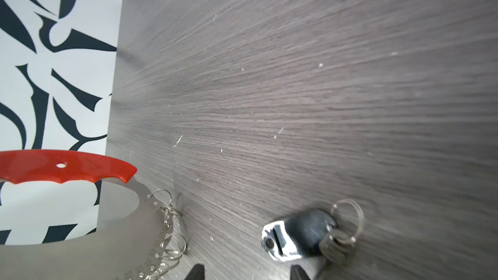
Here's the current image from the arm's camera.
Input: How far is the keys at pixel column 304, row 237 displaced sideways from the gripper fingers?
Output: Right by 3.2 cm
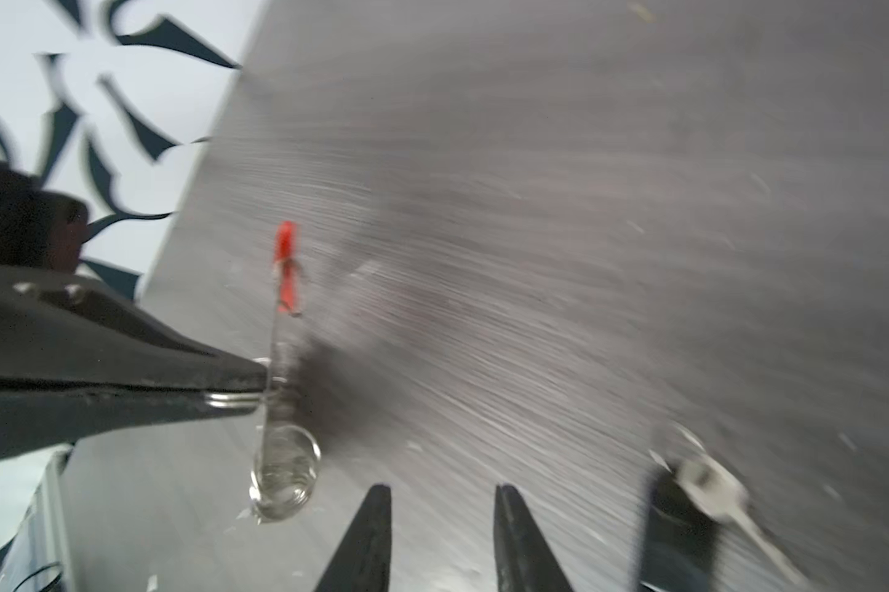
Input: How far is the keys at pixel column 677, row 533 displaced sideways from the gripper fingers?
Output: Right by 7.8 cm
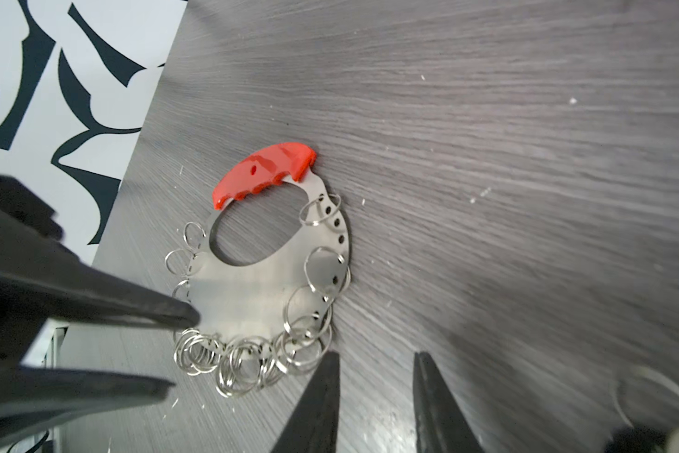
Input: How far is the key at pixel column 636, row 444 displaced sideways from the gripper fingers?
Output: Right by 6.5 cm
